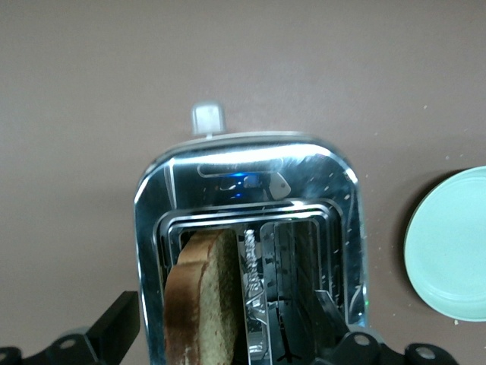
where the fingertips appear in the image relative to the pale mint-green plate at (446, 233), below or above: below
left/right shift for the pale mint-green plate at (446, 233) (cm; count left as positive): -26.9
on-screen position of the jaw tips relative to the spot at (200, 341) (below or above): above
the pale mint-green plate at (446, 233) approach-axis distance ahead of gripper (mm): 212
